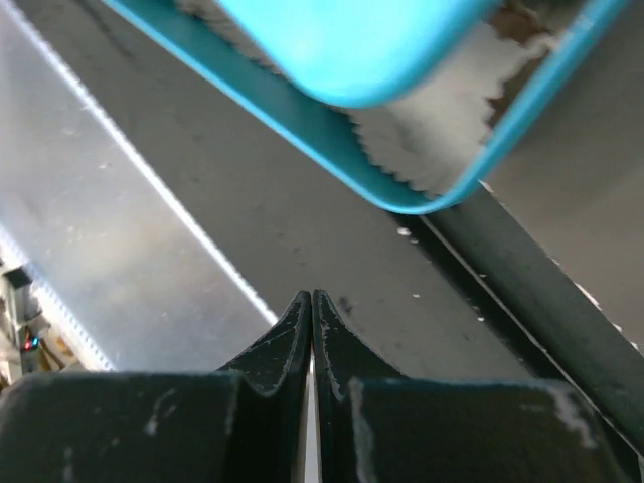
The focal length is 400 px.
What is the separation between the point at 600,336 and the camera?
15.5cm

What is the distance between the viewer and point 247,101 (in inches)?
4.99

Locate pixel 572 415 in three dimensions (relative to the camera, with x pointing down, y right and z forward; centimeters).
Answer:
(1.4, 2.0, 3.2)

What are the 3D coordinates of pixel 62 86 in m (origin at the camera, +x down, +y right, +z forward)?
(-0.117, -0.191, 0.288)

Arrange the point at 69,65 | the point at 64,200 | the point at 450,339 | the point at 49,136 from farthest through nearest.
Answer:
the point at 64,200 → the point at 49,136 → the point at 69,65 → the point at 450,339

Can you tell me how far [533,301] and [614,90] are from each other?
0.085 metres

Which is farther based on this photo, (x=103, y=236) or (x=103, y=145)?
(x=103, y=236)

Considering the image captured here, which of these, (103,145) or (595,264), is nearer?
(595,264)

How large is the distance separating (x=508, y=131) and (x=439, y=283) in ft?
0.342

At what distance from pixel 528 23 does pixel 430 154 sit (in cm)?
5.0

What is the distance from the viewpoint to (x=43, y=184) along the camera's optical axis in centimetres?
38.6

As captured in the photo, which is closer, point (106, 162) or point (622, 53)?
point (622, 53)

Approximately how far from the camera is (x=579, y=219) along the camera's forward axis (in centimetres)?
13.9

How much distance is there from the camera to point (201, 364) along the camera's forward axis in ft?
1.161

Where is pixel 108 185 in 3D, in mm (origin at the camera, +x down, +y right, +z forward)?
(-47, -170, 312)

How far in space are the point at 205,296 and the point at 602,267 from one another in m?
0.248

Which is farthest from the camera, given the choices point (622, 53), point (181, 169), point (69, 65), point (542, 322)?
point (69, 65)

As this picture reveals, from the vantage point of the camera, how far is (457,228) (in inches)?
6.76

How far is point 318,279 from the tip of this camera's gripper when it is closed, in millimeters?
73

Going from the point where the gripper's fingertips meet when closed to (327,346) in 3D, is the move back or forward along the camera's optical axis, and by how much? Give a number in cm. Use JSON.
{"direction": "back", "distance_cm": 5.9}

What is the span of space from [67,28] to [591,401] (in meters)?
0.360

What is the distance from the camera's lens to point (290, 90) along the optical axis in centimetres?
14.4

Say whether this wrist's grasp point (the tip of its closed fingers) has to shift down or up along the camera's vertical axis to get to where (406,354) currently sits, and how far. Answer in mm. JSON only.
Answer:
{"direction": "down", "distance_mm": 38}

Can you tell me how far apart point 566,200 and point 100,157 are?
0.309 meters

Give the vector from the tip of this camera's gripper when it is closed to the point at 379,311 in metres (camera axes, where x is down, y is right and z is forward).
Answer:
(0.015, 0.034, 0.059)

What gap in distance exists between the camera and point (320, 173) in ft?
0.628

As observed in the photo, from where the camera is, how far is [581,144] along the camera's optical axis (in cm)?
12.9
